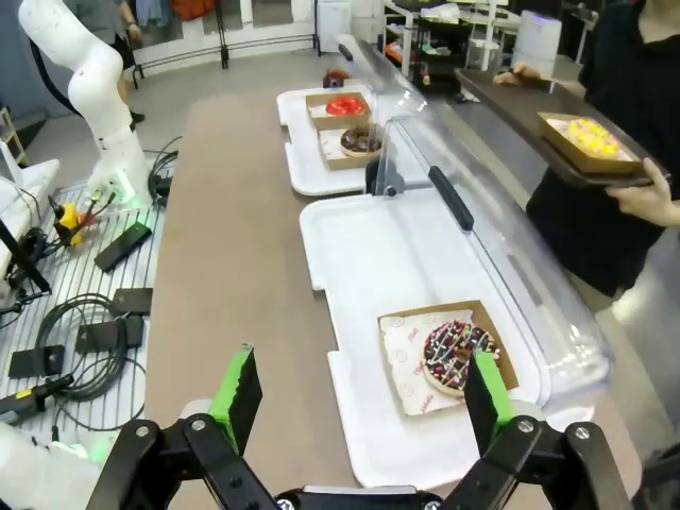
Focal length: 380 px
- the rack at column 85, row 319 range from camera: 66 centimeters
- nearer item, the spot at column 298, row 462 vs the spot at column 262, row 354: The spot at column 298, row 462
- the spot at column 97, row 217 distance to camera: 86 centimeters
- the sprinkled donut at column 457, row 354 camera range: 42 centimeters
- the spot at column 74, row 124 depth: 303 centimeters
